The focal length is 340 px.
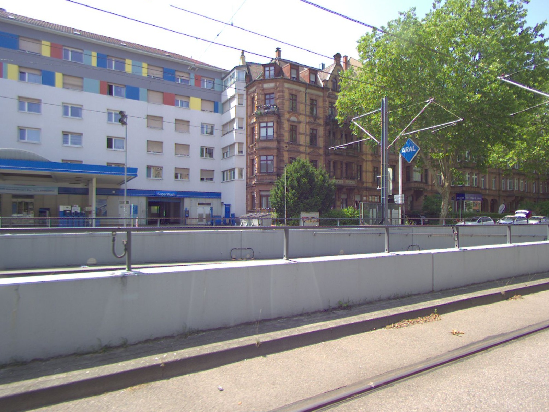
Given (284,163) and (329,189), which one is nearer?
(329,189)

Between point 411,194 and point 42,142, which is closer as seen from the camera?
point 42,142

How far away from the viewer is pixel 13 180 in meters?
32.1

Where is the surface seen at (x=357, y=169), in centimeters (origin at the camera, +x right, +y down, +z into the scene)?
(1078, -457, 4421)

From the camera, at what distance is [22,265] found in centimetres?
936

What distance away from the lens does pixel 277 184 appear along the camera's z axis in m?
32.4

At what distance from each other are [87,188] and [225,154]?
16331mm

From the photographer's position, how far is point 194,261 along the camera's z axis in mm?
11330

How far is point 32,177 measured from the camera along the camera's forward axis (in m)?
32.4

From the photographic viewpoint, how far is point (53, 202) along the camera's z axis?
34.0 metres

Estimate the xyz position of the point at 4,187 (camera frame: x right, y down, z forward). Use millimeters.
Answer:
(-21111, -1405, 26269)

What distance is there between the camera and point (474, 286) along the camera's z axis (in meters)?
6.41

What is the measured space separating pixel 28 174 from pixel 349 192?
33.9 m

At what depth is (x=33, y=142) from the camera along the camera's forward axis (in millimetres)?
33037

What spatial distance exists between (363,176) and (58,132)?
3503 cm

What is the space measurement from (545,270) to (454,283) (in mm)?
3654

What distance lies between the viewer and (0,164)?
2305 cm

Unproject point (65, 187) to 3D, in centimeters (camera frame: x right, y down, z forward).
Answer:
(-2139, -184, 3436)

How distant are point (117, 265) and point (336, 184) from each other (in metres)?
32.1

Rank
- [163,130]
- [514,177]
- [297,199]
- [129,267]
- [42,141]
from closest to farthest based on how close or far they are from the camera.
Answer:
1. [129,267]
2. [297,199]
3. [42,141]
4. [163,130]
5. [514,177]

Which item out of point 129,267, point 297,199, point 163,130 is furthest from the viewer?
point 163,130

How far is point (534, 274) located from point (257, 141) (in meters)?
30.9

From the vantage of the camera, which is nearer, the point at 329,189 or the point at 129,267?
the point at 129,267
